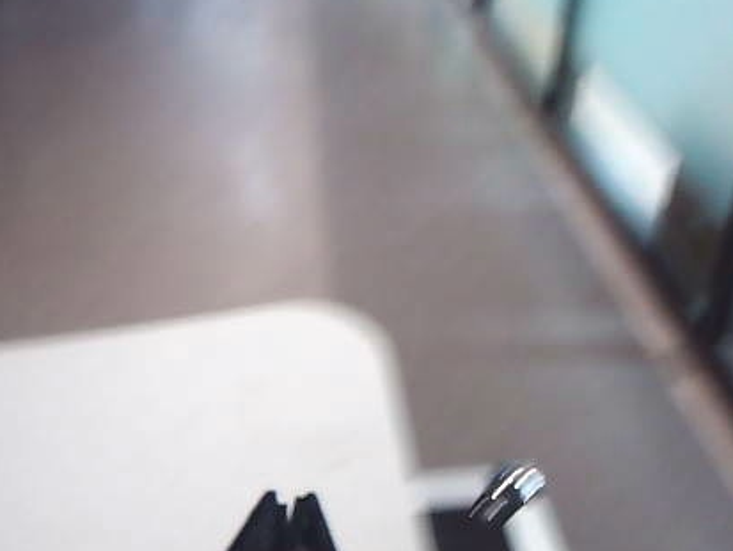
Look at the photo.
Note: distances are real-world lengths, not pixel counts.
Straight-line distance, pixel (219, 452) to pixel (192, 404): 32 mm.
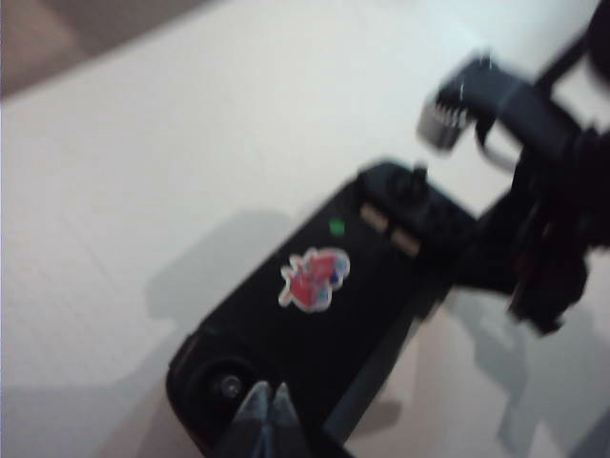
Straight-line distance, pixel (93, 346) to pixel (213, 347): 69 mm.
